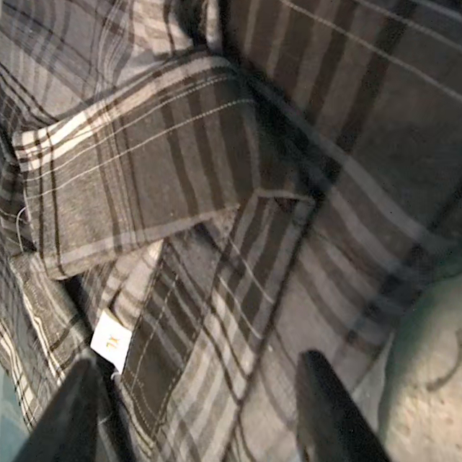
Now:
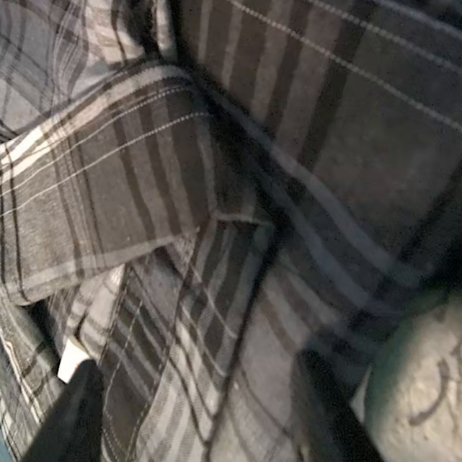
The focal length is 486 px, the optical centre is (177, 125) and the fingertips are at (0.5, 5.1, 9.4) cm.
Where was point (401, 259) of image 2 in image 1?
[430, 229]
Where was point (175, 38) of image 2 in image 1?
[222, 32]
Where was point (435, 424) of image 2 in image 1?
[451, 389]
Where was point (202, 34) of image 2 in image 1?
[249, 28]
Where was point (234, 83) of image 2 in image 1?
[278, 73]
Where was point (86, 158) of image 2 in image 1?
[132, 141]
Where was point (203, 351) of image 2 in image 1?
[239, 316]
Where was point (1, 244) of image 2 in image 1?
[40, 222]
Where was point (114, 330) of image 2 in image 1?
[149, 302]
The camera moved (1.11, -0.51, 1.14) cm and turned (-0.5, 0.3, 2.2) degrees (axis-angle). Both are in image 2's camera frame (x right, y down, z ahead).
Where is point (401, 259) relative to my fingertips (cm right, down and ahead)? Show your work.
Match in image 1: (430, 229)
Lens distortion: small
Without the rotation = (430, 229) rotated by (0.5, -0.3, -2.2) degrees = (430, 215)
Disparity in y = 215 - 259 = -44 px
Pixels from centre = 215 - 125 = 90 px
Depth = (focal length · move down - pixels from centre · move ahead) / disparity = (486 · (-0.51) - 90 · 1.14) / (-44) = (-247.86 - 102.6) / (-44) = -350.46 / (-44) = 8.0 cm
Right of the camera ≈ 3.7 cm
Down from the camera ≈ 2.0 cm
Offset = (right, down, depth) - fingertips = (3.7, 2.0, 8.0) - (0.5, 5.1, 9.4) = (3.2, -3.1, -1.4) cm
If I closed now, would that point be between the fingertips? no
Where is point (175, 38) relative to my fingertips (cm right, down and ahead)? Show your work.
Match in image 1: (222, 32)
Lens distortion: small
Without the rotation = (222, 32) rotated by (0.5, -0.3, -2.2) degrees = (216, 26)
Disparity in x = 216 - 175 = 41 px
Pixels from centre = 216 - 177 = 39 px
Depth = (focal length · move right - pixels from centre · move ahead) / disparity = (486 · 1.11 - 39 · 1.14) / 41 = (539.46 - 44.46) / 41 = 495 / 41 = 12.1 cm
Right of the camera ≈ 0.0 cm
Down from the camera ≈ -2.0 cm
Offset = (right, down, depth) - fingertips = (0.0, -2.0, 12.1) - (0.5, 5.1, 9.4) = (-0.5, -7.1, 2.7) cm
If I closed now, would that point be between the fingertips? no
